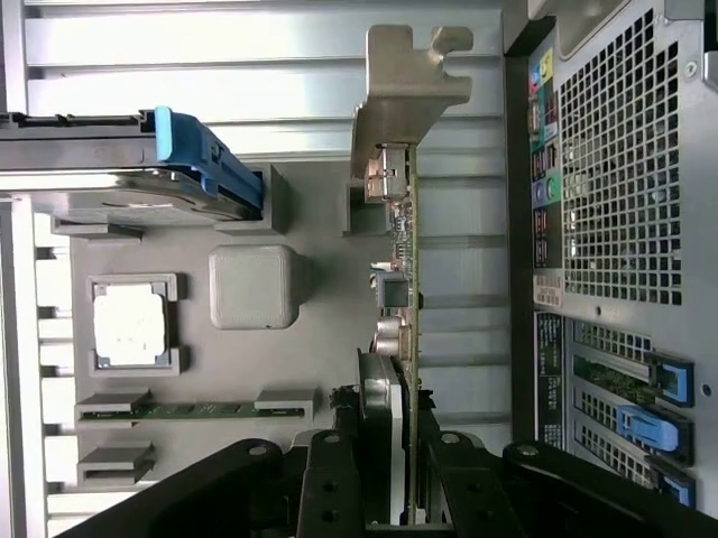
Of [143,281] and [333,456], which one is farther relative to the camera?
[143,281]

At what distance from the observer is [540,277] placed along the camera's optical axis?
269 millimetres

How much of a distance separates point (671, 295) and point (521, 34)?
0.570 ft

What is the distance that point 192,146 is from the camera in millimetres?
139

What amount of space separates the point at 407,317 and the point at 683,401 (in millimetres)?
100

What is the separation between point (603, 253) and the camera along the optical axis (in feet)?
0.658

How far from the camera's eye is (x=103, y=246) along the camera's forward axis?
28.8cm

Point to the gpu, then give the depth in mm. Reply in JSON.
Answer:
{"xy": [402, 279], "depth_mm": 144}

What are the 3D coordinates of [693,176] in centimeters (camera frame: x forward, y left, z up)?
(14.5, -11.2, 3.3)

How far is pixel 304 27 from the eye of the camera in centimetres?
29.3

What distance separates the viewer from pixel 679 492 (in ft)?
0.497

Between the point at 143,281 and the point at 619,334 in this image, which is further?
the point at 143,281

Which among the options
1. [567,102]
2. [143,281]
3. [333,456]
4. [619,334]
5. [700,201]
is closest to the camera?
[333,456]

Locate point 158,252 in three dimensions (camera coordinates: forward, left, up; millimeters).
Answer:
(288, 130, 14)

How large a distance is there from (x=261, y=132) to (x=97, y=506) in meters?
0.281

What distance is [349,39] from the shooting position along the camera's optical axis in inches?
11.54

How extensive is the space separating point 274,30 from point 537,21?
6.52 inches

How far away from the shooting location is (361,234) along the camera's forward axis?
28.6 cm
